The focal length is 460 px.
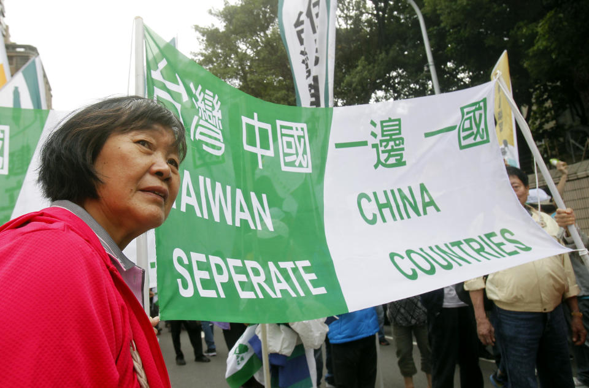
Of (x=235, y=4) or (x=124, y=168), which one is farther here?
(x=235, y=4)

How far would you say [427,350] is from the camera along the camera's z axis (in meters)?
5.24

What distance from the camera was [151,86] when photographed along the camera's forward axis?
6.75 ft

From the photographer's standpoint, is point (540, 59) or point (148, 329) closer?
point (148, 329)

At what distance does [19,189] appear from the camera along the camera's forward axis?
371cm

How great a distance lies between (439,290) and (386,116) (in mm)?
2210

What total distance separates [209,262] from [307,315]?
505 mm

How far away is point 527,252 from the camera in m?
2.58

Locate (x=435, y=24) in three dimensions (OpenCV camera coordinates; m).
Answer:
(5.08, -6.11, 16.47)

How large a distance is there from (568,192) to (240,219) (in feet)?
36.1

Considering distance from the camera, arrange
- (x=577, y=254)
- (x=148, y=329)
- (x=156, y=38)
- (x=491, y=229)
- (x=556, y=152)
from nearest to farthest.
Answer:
(x=148, y=329)
(x=156, y=38)
(x=491, y=229)
(x=577, y=254)
(x=556, y=152)

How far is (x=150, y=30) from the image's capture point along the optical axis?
216 centimetres

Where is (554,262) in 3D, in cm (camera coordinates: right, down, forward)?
(182, 48, 321)

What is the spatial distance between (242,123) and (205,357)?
6.72m

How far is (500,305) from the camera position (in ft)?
10.7

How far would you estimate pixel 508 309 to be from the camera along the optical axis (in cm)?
320

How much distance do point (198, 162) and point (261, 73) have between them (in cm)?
1631

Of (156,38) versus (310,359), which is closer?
(156,38)

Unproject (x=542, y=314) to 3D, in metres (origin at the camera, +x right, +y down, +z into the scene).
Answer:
(1.67, 0.81, 3.09)

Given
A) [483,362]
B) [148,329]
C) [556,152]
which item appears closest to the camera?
[148,329]

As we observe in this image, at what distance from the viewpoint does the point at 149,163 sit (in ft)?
3.90

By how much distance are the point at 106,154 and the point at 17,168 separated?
3084 mm

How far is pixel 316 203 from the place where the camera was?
8.14 ft
